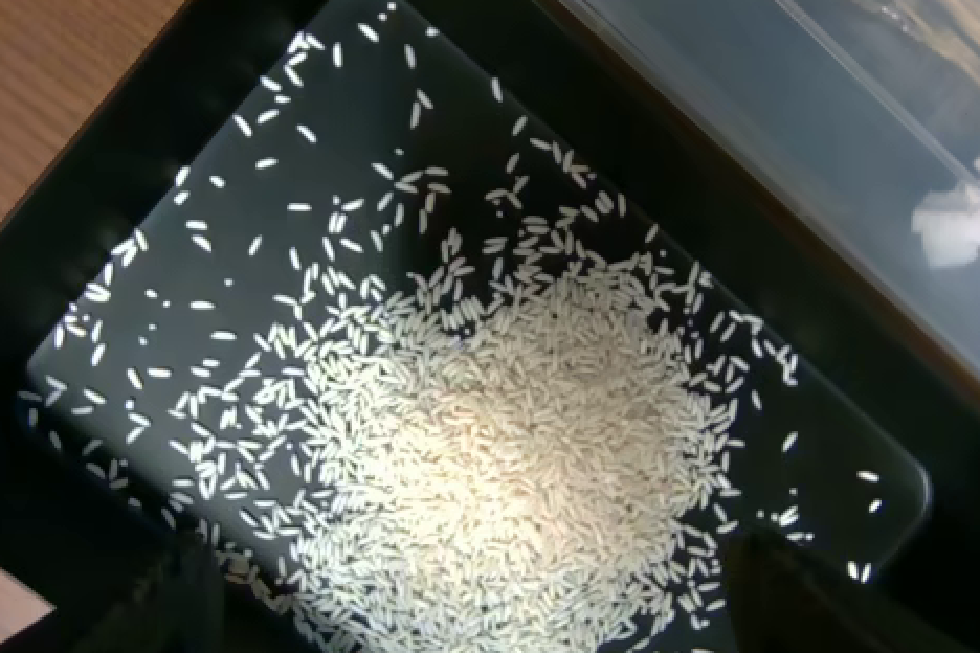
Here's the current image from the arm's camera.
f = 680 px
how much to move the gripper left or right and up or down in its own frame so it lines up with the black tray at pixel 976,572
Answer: Right 6.0 in / down 3.2 in
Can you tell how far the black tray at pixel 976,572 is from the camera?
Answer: ~7.9 in
